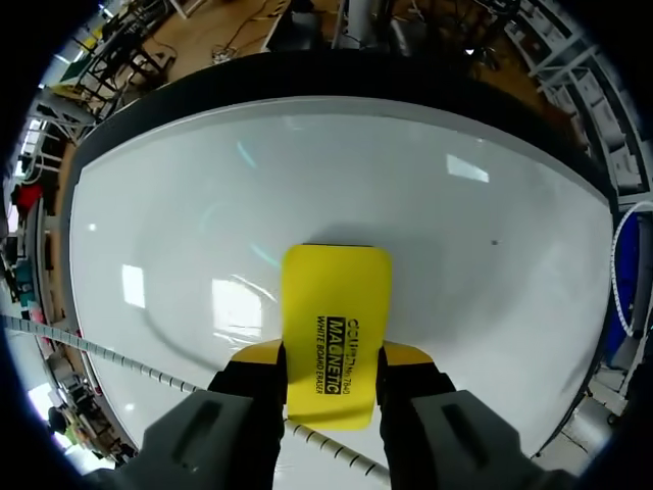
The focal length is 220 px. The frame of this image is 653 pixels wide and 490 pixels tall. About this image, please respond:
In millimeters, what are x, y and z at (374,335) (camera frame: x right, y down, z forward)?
(18, 36, 86)

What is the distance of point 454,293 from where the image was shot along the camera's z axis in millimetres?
118

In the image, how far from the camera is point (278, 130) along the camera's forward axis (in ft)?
0.388

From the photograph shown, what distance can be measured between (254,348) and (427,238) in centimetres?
10.8

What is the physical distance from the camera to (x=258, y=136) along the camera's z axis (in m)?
0.119

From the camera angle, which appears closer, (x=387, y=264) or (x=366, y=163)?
(x=387, y=264)

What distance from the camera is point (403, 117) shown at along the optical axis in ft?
0.378

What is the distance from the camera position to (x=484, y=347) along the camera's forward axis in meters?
0.118

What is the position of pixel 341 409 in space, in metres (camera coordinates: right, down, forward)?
(0.005, 0.079, 0.085)

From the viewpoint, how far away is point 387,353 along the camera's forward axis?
0.082m

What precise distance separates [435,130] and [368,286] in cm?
11.2

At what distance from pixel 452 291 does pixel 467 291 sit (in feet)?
0.041

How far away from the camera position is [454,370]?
119 mm

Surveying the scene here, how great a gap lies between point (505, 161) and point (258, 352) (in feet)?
0.656

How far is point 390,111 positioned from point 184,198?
0.151 m

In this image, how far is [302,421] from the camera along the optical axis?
86 mm

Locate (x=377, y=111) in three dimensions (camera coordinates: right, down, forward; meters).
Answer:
(0.029, -0.089, 0.116)

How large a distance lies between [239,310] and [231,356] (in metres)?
0.037

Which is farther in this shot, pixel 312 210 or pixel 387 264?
pixel 312 210

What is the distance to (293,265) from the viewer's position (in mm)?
88

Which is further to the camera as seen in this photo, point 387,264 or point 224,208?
point 224,208
